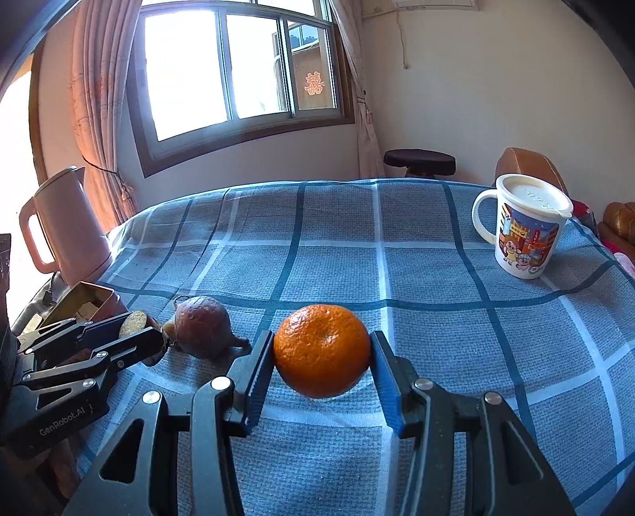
1. Based on this photo, what's the distance between the lidded cartoon mug @ (523, 234) and the point at (349, 157)?
2.158 meters
2. Is the lidded cartoon mug @ (523, 234) further back in the scene than the orange mandarin @ (322, 349)?
yes
3. which one is more distant the point at (434, 134) or the point at (249, 309)
the point at (434, 134)
4. I'm trying to figure out how much farther back the point at (360, 416) is than the point at (318, 463). Any idea?
0.022 meters
